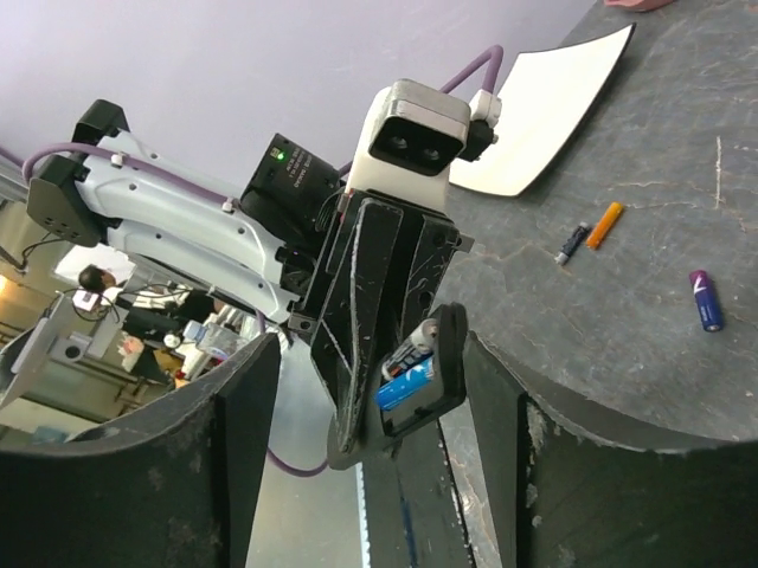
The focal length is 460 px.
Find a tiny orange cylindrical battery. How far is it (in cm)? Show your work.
Position in the image: (614, 210)
Endpoints: (590, 246), (619, 203)
Size in the image = sqrt((619 - 590)^2 + (246 - 203)^2) = 52 px
Actual size: about 4.3 cm
Depth = focal length * actual size / size in the image = 460 * 4.3 / 52 = 38.0 cm
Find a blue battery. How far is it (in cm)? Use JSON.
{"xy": [704, 290], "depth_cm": 29.5}
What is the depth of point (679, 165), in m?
0.369
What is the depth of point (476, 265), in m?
0.529
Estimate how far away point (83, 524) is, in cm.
5.5
